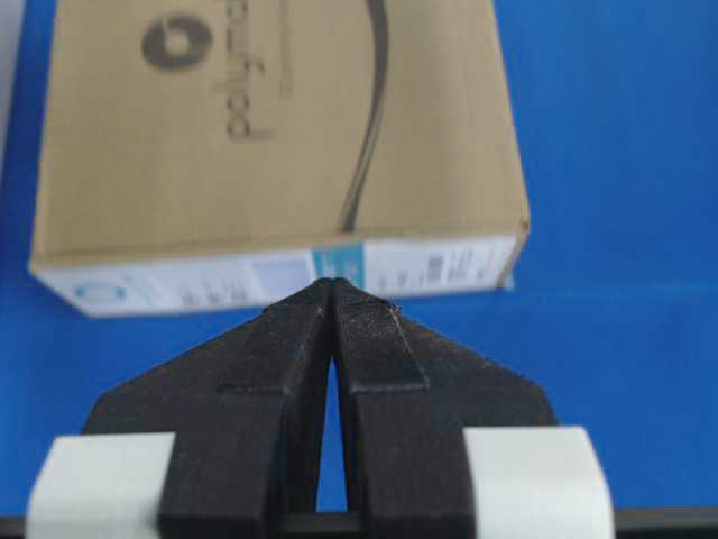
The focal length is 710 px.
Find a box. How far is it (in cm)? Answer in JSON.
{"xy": [282, 125], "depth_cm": 29.6}
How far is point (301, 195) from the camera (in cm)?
28.7
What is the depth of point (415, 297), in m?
0.339
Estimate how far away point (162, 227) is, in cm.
28.6
